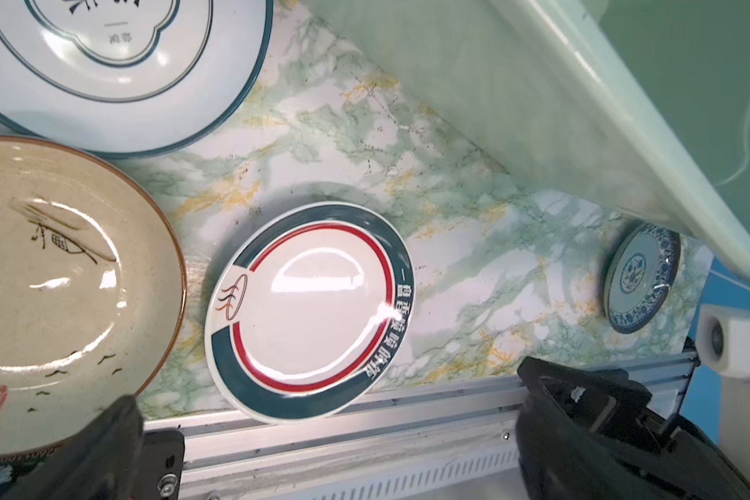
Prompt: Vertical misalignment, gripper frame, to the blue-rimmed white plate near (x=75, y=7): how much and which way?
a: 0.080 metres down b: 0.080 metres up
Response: b

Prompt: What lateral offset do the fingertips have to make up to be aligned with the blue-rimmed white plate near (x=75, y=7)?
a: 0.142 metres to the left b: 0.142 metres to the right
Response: a

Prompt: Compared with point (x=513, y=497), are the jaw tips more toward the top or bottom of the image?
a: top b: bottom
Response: a

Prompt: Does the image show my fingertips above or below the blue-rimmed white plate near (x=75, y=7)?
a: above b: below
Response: b

